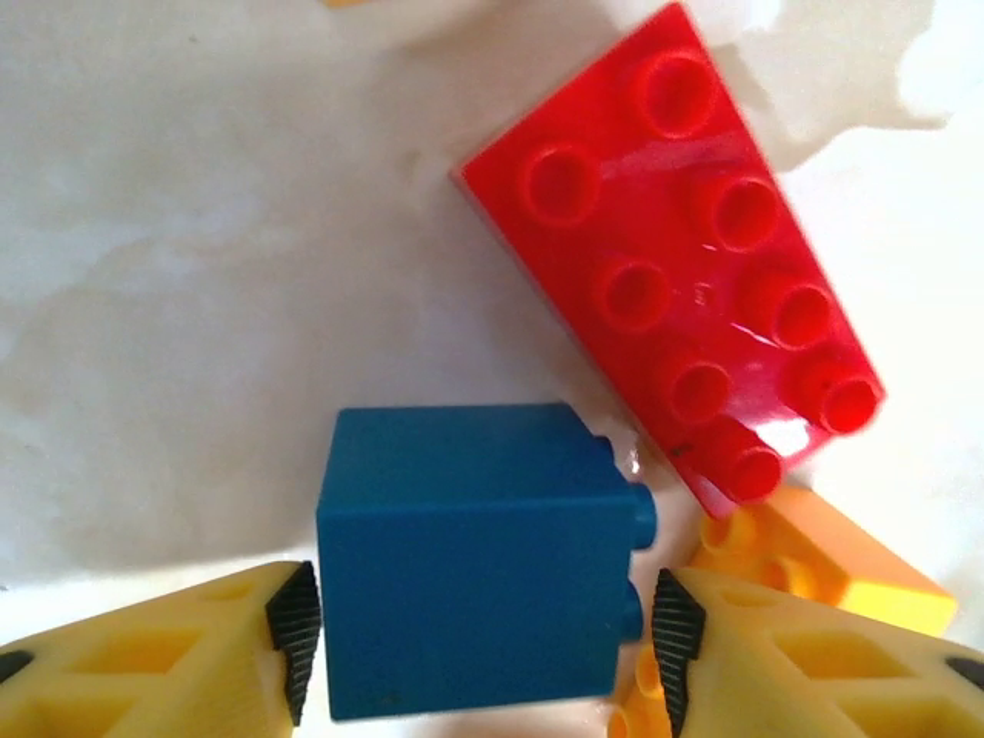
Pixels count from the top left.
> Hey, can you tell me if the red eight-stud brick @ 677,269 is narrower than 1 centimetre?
nope
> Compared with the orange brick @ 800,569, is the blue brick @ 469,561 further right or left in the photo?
left
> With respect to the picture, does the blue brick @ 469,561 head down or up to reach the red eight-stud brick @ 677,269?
up
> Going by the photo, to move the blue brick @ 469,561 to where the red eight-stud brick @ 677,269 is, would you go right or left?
right
